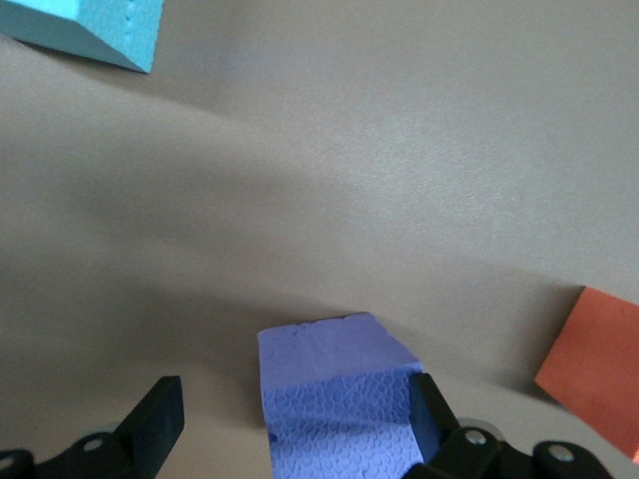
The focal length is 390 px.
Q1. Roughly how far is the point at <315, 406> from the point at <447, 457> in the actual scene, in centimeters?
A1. about 5.4cm

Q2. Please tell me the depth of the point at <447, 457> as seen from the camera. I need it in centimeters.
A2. about 9.5cm

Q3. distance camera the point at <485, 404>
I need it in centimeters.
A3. about 21.1cm

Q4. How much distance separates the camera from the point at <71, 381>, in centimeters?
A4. about 19.1cm

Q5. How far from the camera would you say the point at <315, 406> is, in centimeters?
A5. about 13.7cm

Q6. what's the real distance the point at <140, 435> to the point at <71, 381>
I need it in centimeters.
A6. about 10.4cm

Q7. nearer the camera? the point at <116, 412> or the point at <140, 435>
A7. the point at <140, 435>

